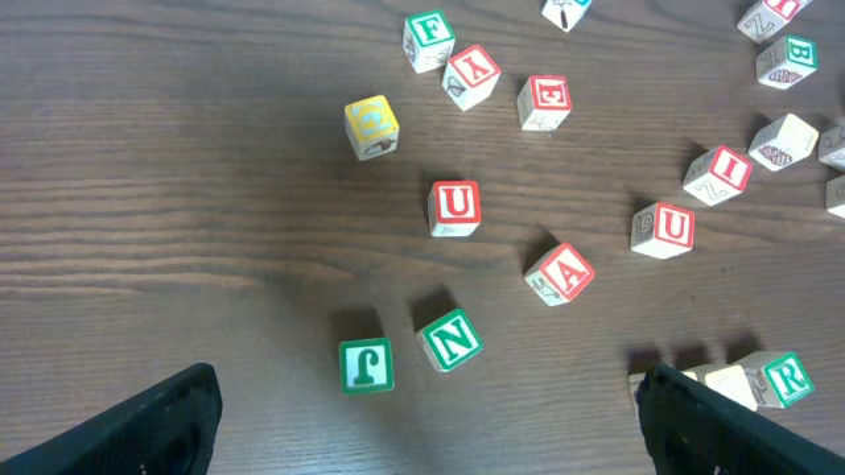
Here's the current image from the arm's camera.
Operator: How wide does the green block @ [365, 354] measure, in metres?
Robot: It measures about 0.030 m.
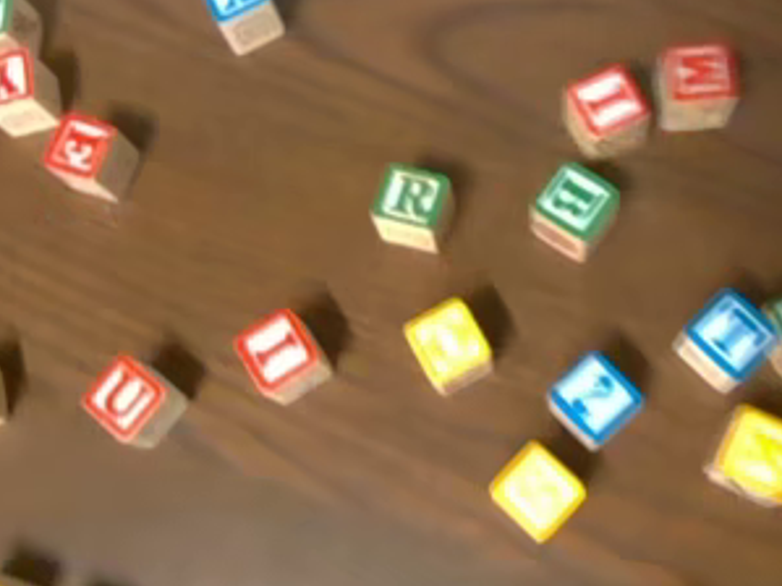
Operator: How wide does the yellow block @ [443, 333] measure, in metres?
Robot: It measures about 0.030 m.
